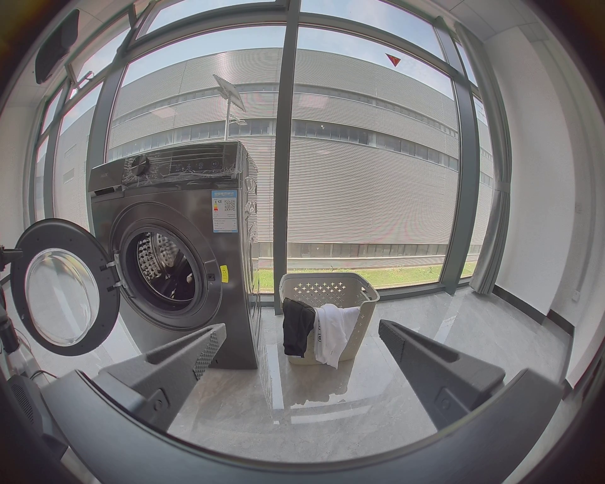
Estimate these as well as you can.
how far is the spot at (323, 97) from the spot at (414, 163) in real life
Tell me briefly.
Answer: It comes to 721 mm.
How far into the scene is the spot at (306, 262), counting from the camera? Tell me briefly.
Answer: About 989 mm.
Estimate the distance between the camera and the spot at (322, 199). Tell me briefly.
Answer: Approximately 888 mm.
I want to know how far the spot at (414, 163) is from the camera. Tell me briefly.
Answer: I'd estimate 901 mm.
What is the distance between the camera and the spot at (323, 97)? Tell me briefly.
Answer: Roughly 745 mm.
